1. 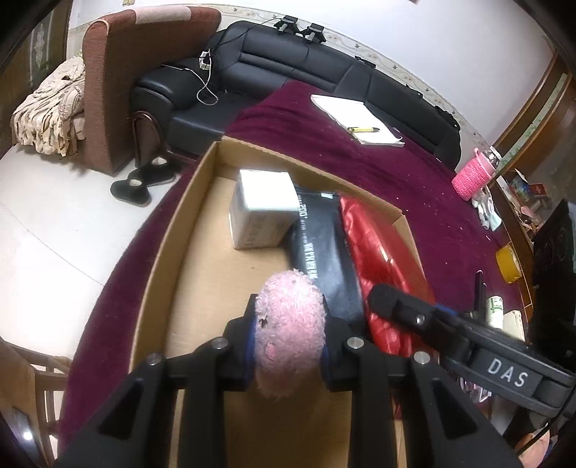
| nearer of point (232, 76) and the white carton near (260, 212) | The white carton near (260, 212) |
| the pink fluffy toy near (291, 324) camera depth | 8.6cm |
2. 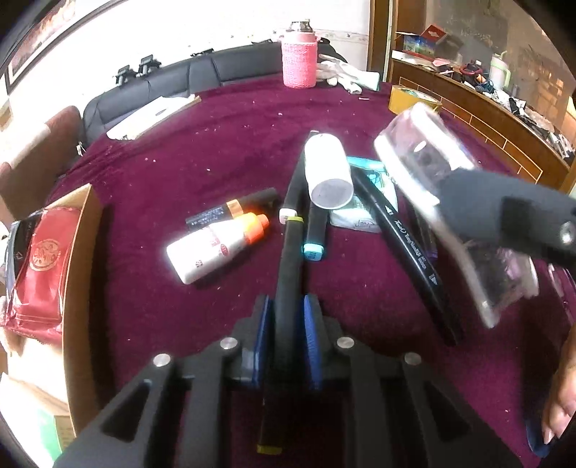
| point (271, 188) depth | 17.6cm |
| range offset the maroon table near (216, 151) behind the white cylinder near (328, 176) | 10.5cm |
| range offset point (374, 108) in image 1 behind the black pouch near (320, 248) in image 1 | 97.3cm |
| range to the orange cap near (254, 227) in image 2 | 14.3cm |
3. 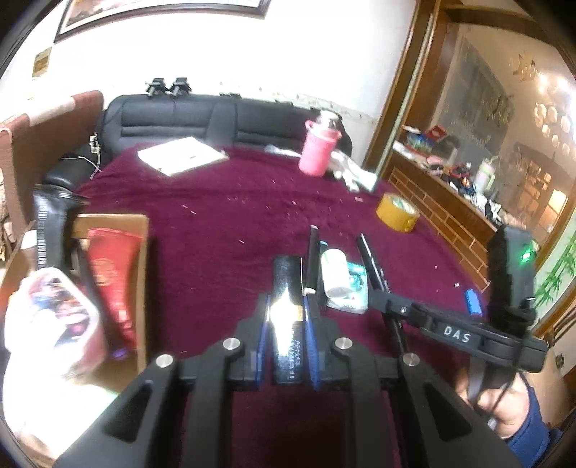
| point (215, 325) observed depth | 20.5cm |
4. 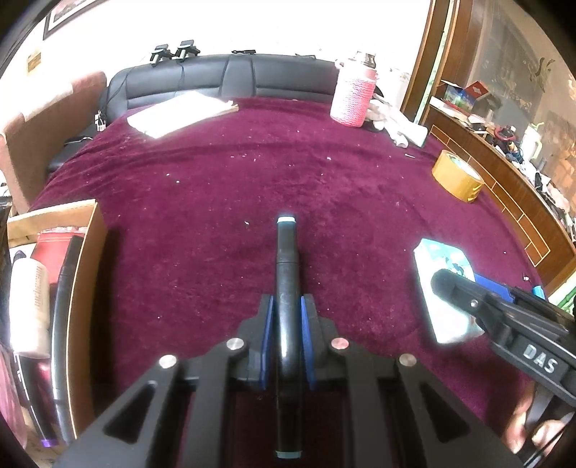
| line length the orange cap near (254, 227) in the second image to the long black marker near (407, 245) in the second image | 10.1cm |
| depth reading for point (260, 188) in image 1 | 12.9cm |
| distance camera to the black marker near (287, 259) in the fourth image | 12.8cm |
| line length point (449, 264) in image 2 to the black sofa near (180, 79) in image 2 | 146.4cm |
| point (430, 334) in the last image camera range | 14.3cm |
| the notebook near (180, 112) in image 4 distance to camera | 34.5cm |
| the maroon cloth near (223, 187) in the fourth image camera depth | 22.0cm |
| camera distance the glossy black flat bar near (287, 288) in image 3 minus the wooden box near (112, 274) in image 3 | -5.0cm |
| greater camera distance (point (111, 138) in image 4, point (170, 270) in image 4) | Point (111, 138) in image 4 |
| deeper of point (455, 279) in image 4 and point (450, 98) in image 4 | Point (450, 98) in image 4 |
